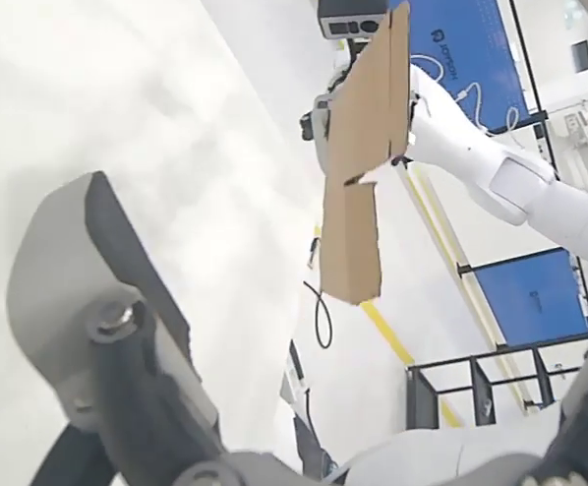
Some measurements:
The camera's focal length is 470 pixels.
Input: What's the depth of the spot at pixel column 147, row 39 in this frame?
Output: 1.9 feet.
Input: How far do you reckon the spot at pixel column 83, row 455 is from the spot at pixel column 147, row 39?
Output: 1.9 feet.
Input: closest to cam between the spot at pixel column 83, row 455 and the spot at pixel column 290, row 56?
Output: The spot at pixel column 83, row 455.
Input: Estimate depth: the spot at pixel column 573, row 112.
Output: 17.8 feet.
